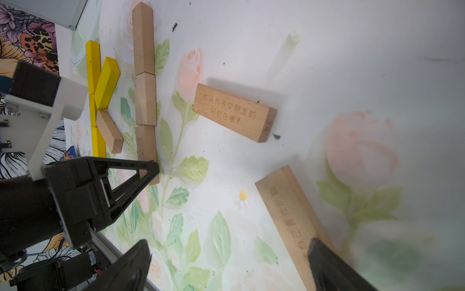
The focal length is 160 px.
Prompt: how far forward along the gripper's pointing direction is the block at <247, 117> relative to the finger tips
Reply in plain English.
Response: Estimated 5.8 cm.

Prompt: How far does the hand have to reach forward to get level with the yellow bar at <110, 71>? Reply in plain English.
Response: 22.6 cm along the approach axis.

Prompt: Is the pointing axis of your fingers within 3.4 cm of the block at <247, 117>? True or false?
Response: False.

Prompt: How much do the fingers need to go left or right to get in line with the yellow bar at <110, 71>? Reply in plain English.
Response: I'd say 19.3 cm to the left.

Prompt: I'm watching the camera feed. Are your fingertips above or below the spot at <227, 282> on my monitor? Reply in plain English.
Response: In the image, the fingertips are above the spot at <227, 282>.

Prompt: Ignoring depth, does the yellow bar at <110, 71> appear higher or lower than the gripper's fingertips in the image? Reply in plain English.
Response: In the image, the yellow bar at <110, 71> appears higher than the gripper's fingertips.

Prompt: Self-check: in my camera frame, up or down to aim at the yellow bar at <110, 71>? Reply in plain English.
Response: Looks like up.

